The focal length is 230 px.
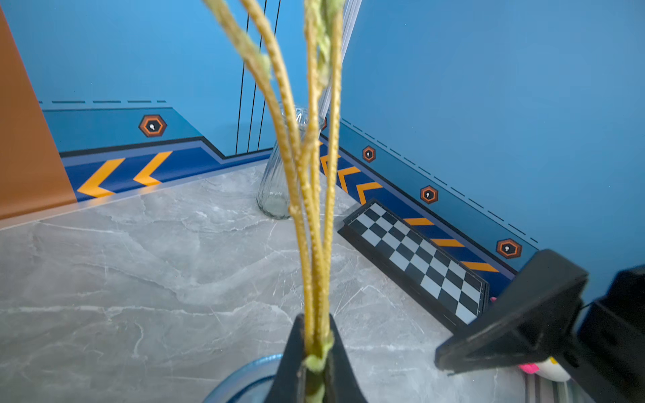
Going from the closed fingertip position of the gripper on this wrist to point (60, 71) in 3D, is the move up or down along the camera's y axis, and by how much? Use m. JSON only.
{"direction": "up", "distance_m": 0.216}

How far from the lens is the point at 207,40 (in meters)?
0.424

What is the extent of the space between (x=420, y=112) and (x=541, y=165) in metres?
0.255

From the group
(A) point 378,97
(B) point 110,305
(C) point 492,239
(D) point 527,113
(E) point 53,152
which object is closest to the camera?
(B) point 110,305

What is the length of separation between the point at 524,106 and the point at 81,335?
0.770 metres

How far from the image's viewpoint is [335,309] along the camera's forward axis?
391 millimetres

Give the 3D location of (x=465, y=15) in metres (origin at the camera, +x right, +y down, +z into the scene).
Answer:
(0.305, -0.342, 0.454)

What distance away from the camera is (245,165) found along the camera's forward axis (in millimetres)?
628

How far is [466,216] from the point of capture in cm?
54.7

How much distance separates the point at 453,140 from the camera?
20.66 inches

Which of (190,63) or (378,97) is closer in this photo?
(190,63)

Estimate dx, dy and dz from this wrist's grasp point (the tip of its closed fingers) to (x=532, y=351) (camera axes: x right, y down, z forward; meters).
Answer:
(0.125, 0.031, 0.034)

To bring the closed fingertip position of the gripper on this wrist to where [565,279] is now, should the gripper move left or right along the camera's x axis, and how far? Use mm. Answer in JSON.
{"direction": "right", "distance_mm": 118}

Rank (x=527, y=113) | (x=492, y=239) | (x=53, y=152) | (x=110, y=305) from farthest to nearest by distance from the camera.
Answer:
(x=492, y=239) > (x=527, y=113) > (x=53, y=152) > (x=110, y=305)

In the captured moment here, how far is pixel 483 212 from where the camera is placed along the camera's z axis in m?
0.523

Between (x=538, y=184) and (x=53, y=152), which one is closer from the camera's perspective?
(x=53, y=152)

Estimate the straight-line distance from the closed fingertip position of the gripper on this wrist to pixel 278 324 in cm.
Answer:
28.8

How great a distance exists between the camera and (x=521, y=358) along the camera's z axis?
0.127m

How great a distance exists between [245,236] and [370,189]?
41.5 centimetres

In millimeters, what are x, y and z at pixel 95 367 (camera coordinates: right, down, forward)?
(-245, 179, 253)

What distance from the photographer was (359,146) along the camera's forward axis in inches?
27.13

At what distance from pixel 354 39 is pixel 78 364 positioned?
2.550 ft

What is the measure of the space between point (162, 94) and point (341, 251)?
0.455 meters

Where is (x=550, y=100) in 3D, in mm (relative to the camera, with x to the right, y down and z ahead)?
(430, -164, 409)

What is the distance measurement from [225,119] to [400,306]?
543 millimetres

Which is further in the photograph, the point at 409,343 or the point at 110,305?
the point at 409,343

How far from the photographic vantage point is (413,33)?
52.0 cm
